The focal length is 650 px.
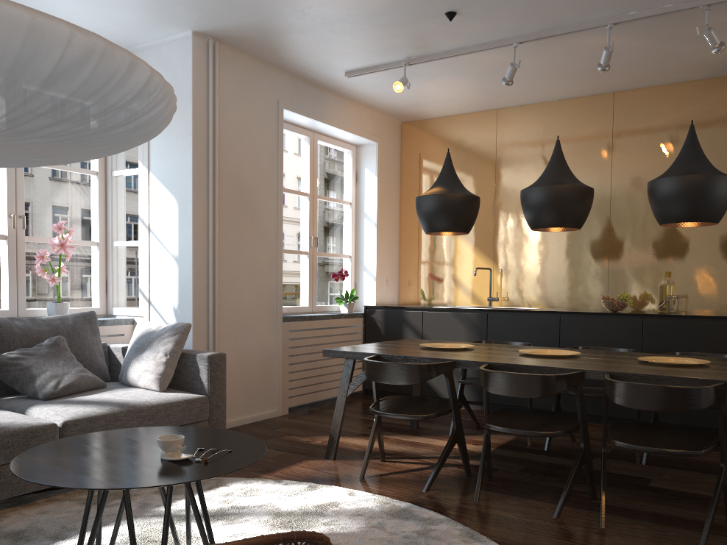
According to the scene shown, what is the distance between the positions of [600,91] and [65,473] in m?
5.30

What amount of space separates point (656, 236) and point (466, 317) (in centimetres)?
174

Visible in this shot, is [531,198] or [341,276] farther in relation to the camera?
[341,276]

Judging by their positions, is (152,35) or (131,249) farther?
(131,249)

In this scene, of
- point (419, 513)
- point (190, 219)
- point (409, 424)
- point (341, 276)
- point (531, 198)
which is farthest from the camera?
point (341, 276)

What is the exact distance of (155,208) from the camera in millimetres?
4748

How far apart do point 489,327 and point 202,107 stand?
290 centimetres

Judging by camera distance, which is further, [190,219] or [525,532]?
[190,219]

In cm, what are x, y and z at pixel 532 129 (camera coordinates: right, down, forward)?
(157, -133, 616)

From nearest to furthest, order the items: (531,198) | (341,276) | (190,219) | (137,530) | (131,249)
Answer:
1. (137,530)
2. (531,198)
3. (190,219)
4. (341,276)
5. (131,249)

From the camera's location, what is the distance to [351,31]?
4534 millimetres

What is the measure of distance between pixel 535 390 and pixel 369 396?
11.2 ft

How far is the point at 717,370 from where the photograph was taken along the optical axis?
3.15 m

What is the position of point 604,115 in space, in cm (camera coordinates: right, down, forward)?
(211, -137, 581)

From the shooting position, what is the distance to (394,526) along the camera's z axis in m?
2.80

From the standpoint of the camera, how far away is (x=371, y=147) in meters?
6.58

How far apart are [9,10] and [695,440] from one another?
9.66 feet

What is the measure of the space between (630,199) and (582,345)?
4.67 ft

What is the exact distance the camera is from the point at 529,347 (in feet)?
14.0

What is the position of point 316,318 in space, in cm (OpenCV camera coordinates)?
(-41, 41, 570)

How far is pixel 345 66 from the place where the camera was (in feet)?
17.2

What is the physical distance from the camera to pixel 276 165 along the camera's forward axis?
5.27m

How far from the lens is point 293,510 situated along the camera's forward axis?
9.77ft
